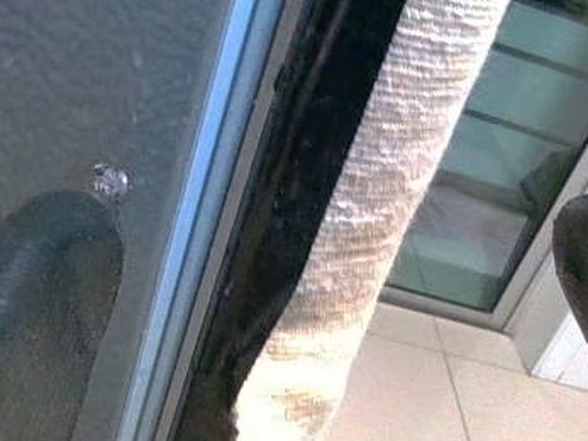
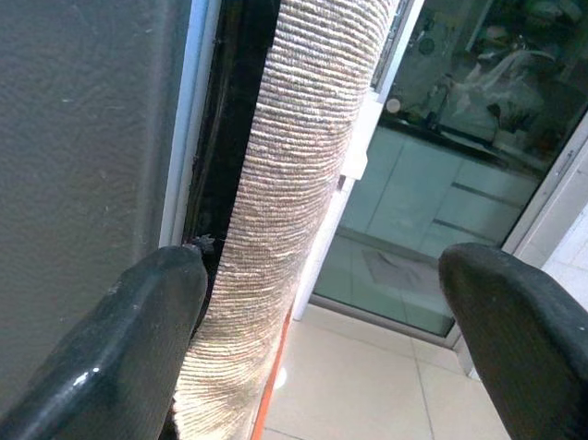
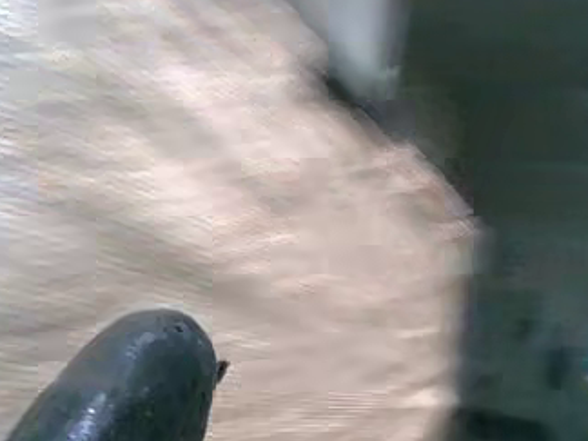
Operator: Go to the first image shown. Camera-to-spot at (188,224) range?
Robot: It's about 15.2 centimetres away.
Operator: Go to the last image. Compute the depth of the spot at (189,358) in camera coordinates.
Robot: It's 9.2 centimetres away.
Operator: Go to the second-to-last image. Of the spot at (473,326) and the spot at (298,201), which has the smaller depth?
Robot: I'd say the spot at (473,326).
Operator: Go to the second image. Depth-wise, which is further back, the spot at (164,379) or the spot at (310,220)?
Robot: The spot at (310,220) lies farther out.
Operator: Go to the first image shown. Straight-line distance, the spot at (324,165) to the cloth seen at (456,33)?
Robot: 3.2 centimetres
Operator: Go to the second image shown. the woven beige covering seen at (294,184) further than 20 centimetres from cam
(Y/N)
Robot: N
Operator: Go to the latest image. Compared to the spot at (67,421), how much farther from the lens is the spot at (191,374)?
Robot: That's about 2.3 centimetres.
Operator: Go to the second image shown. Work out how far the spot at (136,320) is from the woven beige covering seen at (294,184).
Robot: Close to 5.1 centimetres.
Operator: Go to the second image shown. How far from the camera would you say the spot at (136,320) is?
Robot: Roughly 6.3 centimetres.
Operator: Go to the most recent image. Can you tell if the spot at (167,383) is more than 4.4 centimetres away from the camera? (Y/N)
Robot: Y
